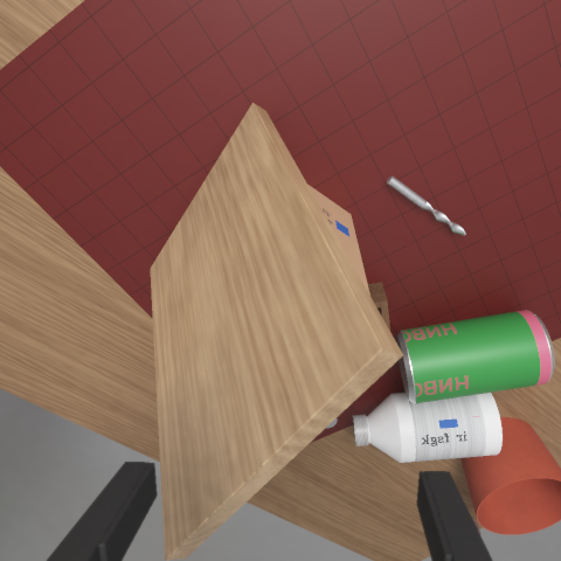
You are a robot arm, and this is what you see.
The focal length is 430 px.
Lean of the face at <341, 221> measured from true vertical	0°
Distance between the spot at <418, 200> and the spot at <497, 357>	0.144 meters
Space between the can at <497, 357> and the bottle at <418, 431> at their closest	0.015 meters
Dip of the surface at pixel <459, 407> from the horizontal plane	75°
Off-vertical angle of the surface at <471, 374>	73°
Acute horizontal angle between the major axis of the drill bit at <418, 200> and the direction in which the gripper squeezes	35°
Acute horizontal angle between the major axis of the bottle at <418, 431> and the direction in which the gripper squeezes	6°
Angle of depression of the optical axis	59°
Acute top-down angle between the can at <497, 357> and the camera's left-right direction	13°
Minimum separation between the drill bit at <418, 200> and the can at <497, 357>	0.078 meters
